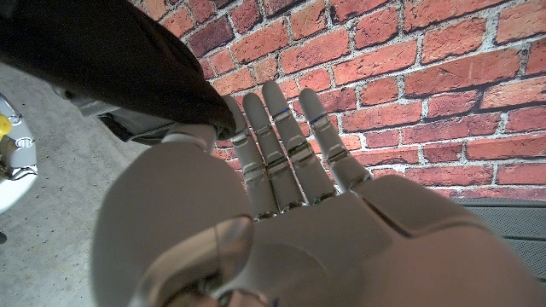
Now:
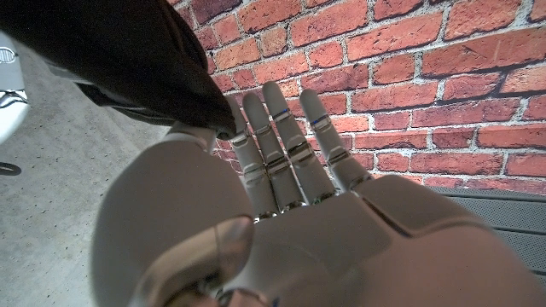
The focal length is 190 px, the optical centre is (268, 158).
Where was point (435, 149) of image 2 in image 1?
[427, 164]
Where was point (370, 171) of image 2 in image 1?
hidden
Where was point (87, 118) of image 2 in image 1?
[91, 147]
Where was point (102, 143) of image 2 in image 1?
[105, 170]
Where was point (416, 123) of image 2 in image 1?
[406, 140]
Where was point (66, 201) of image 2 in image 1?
[68, 230]
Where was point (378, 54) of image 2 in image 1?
[363, 78]
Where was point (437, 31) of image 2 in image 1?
[414, 57]
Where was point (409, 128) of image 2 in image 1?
[400, 145]
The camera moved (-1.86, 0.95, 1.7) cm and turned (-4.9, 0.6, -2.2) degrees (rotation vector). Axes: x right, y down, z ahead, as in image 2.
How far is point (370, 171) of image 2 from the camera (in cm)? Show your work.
Same point in image 1: hidden, so can't triangulate
Estimated depth ≈ 66.8 cm
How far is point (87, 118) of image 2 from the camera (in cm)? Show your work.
Same point in image 1: (91, 147)
Lens distortion: small
Without the rotation = (91, 147) rotated by (4.9, -0.6, 2.2) degrees = (86, 123)
Disparity in y = 123 - 118 = 5 px, too small to triangulate
Estimated depth ≈ 72.3 cm
